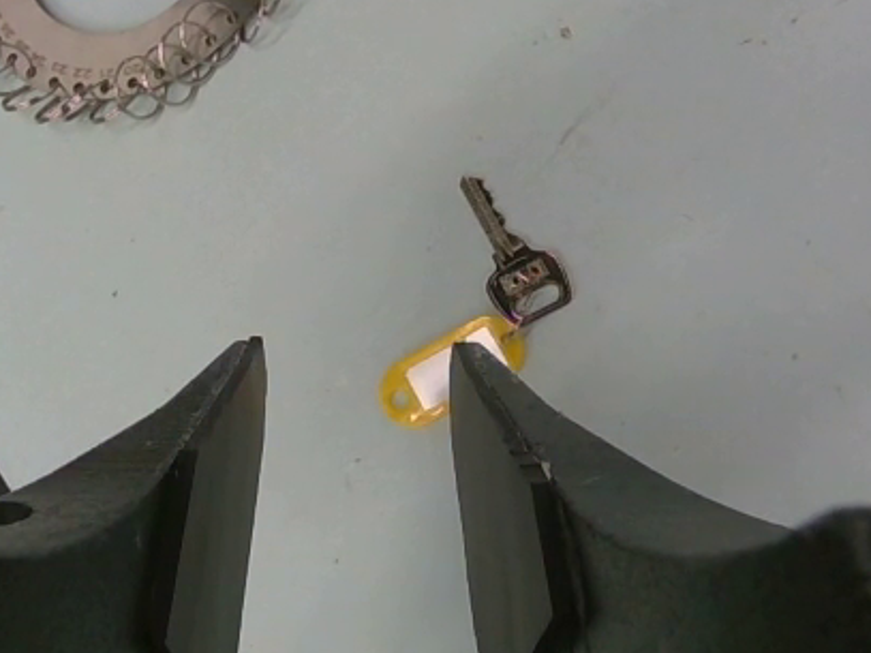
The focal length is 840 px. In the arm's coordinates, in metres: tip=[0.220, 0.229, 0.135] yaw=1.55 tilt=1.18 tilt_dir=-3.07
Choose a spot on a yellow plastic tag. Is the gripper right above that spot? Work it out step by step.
Yellow plastic tag: pixel (418, 382)
Where the gripper would land: (448, 423)
Gap right in the image ≈ -0.008 m
Gap up in the image ≈ 0.013 m
Image right, in the arm's axes = (cos(yaw), sin(yaw)) = (cos(1.55), sin(1.55)) = (0.021, 1.000)
Image up, in the arm's axes = (-sin(yaw), cos(yaw)) = (-1.000, 0.021)
Move = gap right * image right + gap up * image up = -0.008 * (0.021, 1.000) + 0.013 * (-1.000, 0.021) = (-0.013, -0.008) m
New position = tip + move = (0.220, 0.229) + (-0.013, -0.008) = (0.207, 0.221) m
Distance to move = sqrt((-0.013)^2 + (-0.008)^2) = 0.015 m
Lined up (within 0.02 m)? 0.015 < 0.02, so yes
